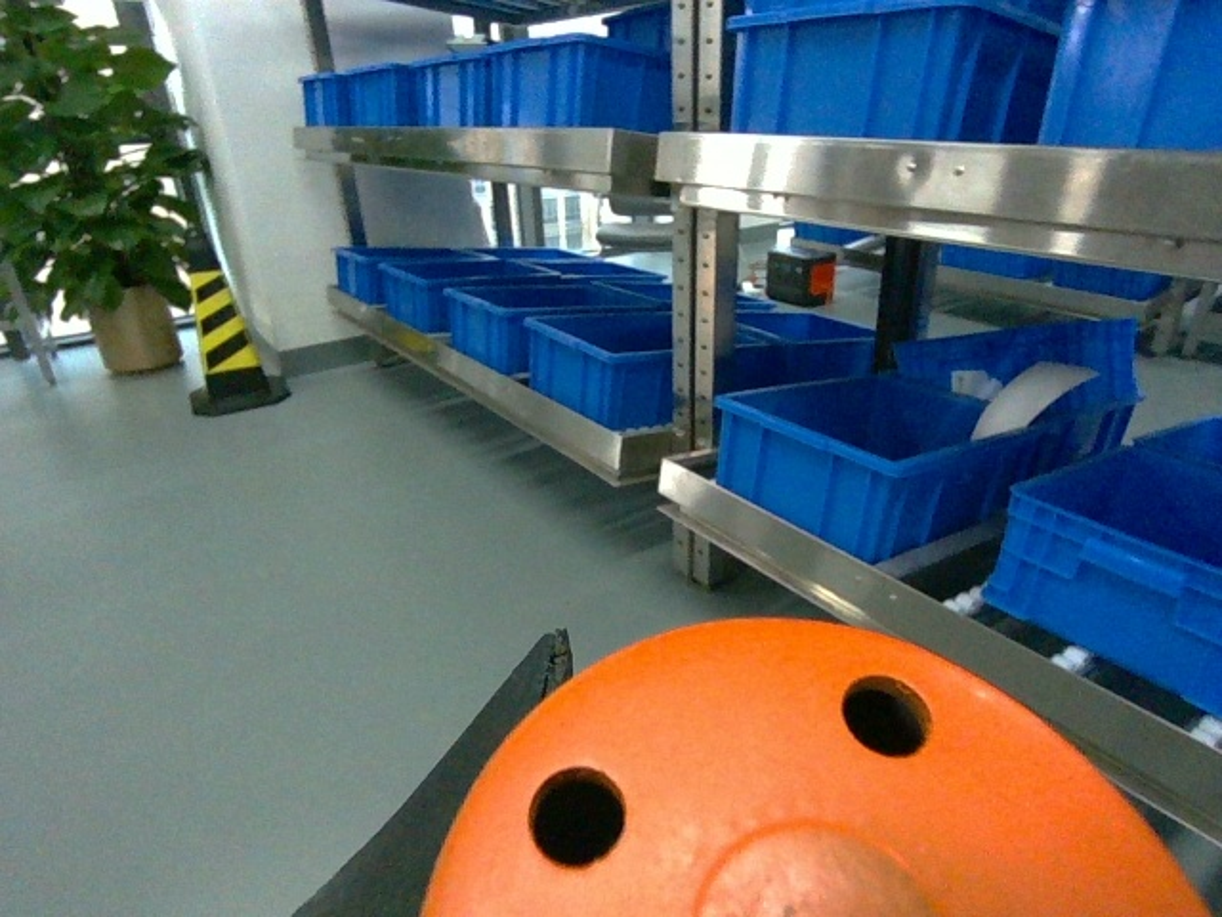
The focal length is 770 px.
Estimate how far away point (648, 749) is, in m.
0.079
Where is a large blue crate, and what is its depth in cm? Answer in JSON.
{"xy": [871, 463], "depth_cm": 105.4}
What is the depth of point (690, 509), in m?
1.371
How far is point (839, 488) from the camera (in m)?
1.120
